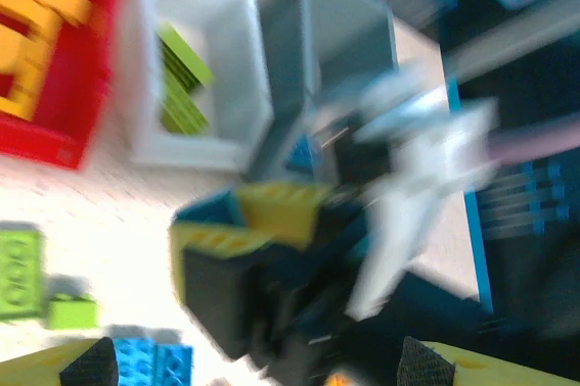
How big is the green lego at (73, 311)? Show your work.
Actual size ≈ 3.2 cm
Edges: (48, 311), (97, 311)
Size in pixels = 97 − 48 = 49 px
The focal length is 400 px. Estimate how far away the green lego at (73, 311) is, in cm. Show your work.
Depth = focal length × actual size ÷ size in pixels = 400 × 3.2 ÷ 49 = 26.1 cm
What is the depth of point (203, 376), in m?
0.361
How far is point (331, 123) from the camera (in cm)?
12.1
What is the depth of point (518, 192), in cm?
73.4
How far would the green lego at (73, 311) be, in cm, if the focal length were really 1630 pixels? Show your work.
Depth = focal length × actual size ÷ size in pixels = 1630 × 3.2 ÷ 49 = 106.4 cm
